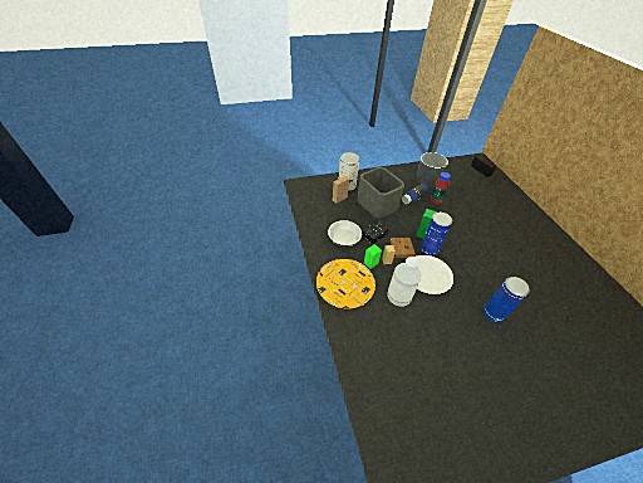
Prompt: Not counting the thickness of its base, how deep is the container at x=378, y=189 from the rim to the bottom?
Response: About 91 mm

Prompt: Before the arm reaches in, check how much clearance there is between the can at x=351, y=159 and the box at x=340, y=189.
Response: About 16 mm

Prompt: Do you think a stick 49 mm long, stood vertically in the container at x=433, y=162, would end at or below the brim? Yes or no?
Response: Yes

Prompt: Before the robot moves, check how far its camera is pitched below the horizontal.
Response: About 48 deg

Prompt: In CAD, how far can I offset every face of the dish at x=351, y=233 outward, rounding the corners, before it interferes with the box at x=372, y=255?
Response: About 55 mm

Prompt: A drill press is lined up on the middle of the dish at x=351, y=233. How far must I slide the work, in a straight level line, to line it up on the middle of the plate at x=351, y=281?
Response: About 170 mm

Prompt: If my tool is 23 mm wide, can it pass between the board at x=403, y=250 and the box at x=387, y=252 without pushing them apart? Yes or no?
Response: No

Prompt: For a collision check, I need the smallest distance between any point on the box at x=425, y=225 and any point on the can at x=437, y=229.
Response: About 12 mm

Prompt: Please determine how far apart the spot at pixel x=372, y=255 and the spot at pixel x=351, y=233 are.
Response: About 147 mm

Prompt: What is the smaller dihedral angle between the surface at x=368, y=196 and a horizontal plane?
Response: About 90 deg

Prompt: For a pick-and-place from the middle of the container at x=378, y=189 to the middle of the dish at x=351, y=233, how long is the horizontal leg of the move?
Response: About 208 mm

